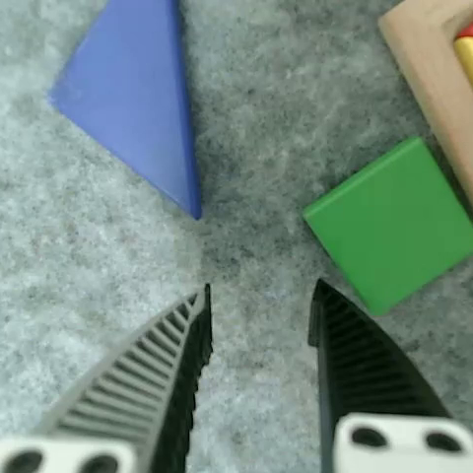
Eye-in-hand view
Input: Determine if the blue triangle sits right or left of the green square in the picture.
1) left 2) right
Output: 1) left
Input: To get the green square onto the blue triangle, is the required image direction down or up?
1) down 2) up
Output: 2) up
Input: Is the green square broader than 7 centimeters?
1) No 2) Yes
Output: 1) No
